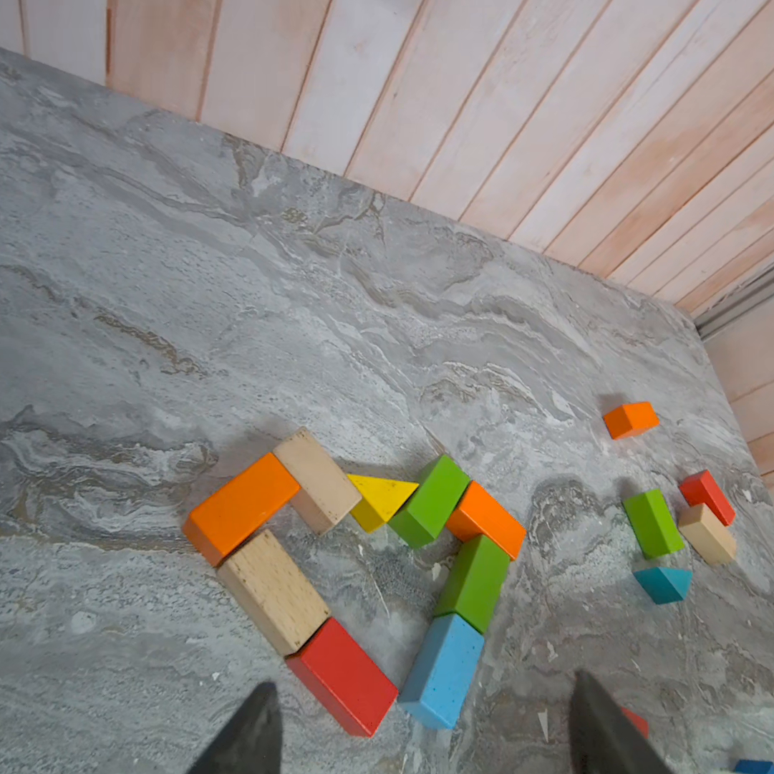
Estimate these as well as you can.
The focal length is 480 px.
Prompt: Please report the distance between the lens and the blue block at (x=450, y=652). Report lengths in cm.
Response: 30.4 centimetres

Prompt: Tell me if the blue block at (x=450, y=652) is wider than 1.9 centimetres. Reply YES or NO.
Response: YES

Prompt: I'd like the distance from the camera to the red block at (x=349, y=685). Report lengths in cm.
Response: 26.6 centimetres

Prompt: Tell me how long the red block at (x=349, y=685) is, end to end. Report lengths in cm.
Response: 5.8 centimetres

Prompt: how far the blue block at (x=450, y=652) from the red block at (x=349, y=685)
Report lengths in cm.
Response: 6.9 centimetres

